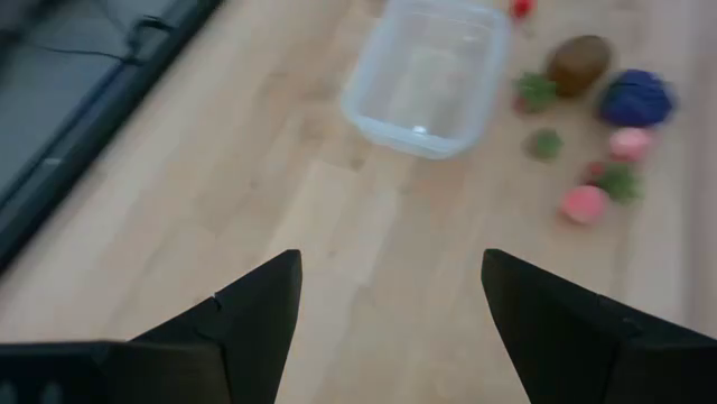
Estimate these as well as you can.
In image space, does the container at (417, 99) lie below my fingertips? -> no
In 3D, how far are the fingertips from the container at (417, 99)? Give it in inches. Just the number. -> 11.9
